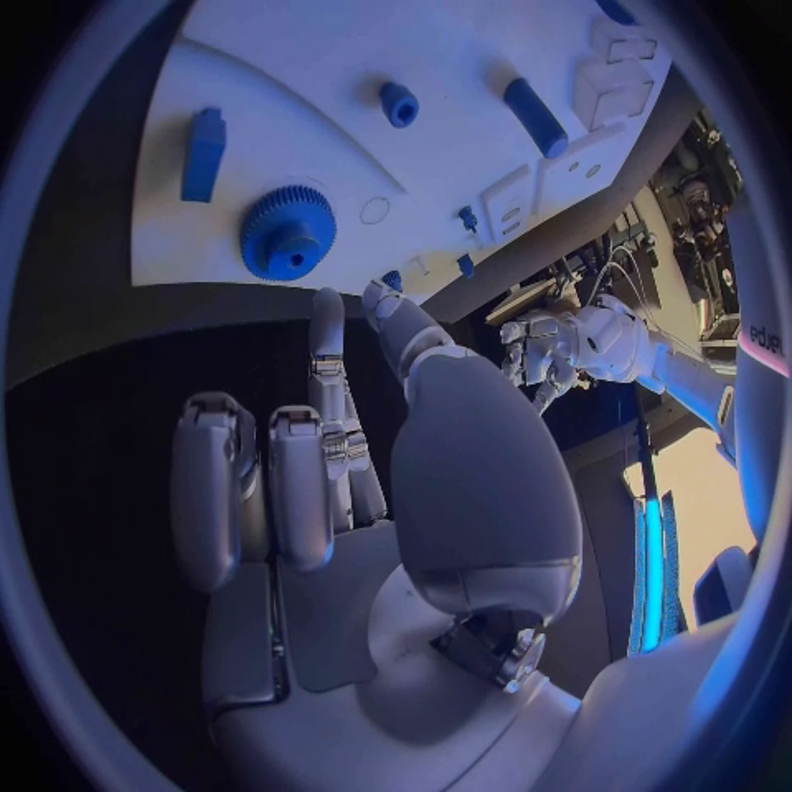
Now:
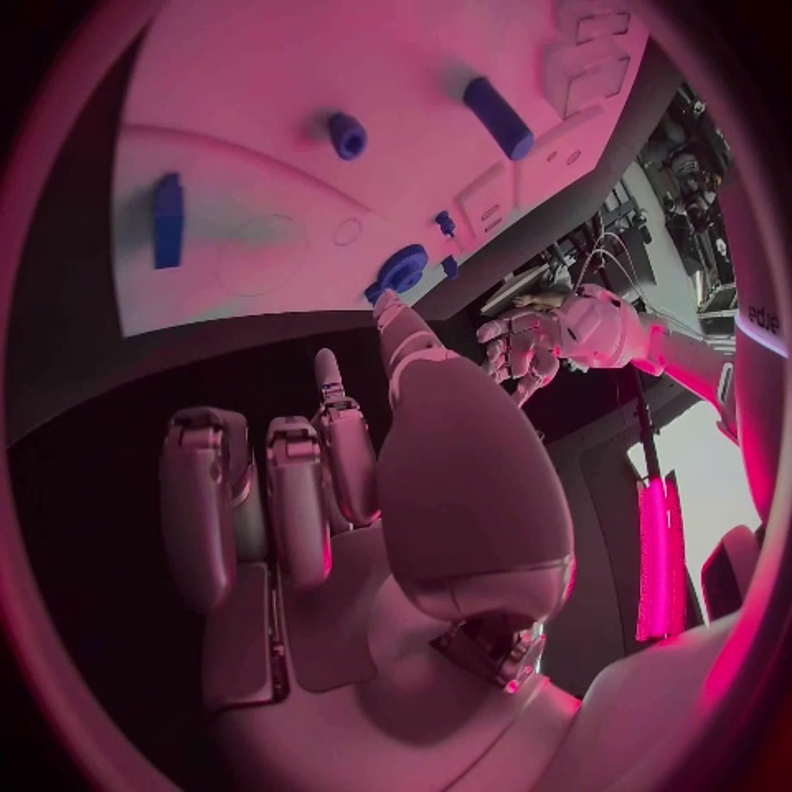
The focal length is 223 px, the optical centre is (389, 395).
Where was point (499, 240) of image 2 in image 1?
[514, 245]
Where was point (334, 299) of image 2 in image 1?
[351, 282]
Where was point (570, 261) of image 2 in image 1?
[577, 278]
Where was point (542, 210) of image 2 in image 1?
[557, 220]
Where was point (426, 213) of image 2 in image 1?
[451, 205]
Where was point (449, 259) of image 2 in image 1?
[465, 258]
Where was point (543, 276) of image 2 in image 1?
[549, 290]
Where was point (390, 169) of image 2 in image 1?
[428, 151]
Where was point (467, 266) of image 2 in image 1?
[482, 267]
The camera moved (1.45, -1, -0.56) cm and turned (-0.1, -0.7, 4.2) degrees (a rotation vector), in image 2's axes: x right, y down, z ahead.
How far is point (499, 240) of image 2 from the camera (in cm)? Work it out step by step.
In image 1: (514, 245)
Lens distortion: too large to triangulate
Depth by eye ≈ 30.8 cm
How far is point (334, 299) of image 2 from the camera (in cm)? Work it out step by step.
In image 1: (351, 282)
Lens distortion: too large to triangulate
Depth by eye ≈ 22.3 cm
